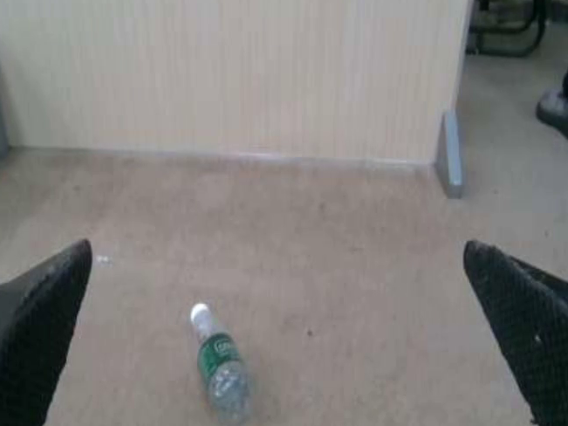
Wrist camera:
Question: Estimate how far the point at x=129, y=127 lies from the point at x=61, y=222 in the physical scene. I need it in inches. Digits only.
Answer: 13.7

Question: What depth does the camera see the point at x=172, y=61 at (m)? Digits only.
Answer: 1.101

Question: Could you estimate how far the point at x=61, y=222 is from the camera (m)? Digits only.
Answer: 0.905

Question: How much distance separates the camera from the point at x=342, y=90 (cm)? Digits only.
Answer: 109.5

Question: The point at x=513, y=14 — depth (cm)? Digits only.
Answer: 267.3

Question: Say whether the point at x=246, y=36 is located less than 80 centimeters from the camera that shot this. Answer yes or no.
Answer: no

